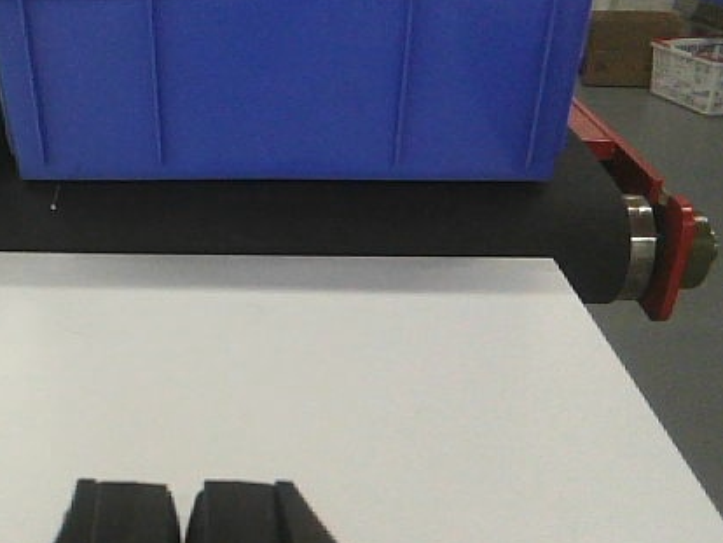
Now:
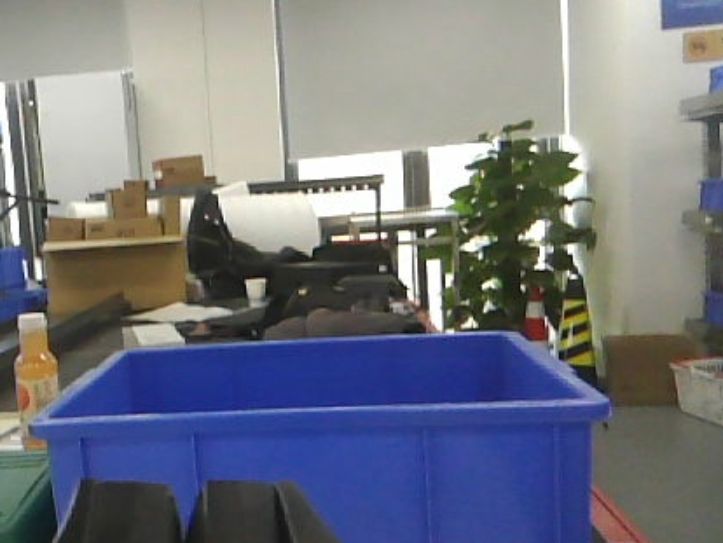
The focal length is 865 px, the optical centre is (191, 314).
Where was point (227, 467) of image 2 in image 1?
[188, 30]
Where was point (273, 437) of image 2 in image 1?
out of view
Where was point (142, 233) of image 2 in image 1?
out of view
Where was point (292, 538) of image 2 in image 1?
on the gripper
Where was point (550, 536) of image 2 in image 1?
[529, 113]
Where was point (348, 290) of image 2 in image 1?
out of view
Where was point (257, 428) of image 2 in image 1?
out of view
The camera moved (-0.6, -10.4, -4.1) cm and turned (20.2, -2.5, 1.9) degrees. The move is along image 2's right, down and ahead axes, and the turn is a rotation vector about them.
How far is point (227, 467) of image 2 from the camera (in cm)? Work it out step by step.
Same point in image 1: (188, 30)
Lens distortion: small
With the camera's turn undone = (188, 30) rotated by (-20.2, 2.5, -1.9) degrees = (221, 344)
Shift in y = 344 - 467 = -123 px
Pixels from centre = 344 - 314 = 30 px
Depth = (focal length * move down - pixels from centre * move ahead) / shift = (865 * (-10.4) - 30 * (-4.1)) / (-123) = (-8996 - (-123)) / (-123) = -8873 / (-123) = 72.1 cm
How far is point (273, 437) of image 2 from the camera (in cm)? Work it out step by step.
Same point in image 1: out of view, so can't triangulate
Depth by eye ~ 71.9 cm
